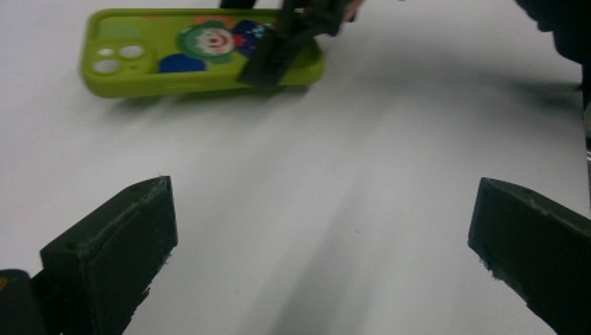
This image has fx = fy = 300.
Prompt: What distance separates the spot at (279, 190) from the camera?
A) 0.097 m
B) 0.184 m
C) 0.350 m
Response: B

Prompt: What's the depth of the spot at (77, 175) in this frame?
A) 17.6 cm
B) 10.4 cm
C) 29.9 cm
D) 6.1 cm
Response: A

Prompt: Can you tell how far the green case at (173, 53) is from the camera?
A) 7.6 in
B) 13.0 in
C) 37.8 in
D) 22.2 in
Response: A

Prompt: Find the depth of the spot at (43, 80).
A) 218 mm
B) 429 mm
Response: A

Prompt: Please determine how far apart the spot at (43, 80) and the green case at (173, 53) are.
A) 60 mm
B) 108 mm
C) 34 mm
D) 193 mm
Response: B

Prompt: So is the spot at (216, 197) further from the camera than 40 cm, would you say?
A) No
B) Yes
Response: A

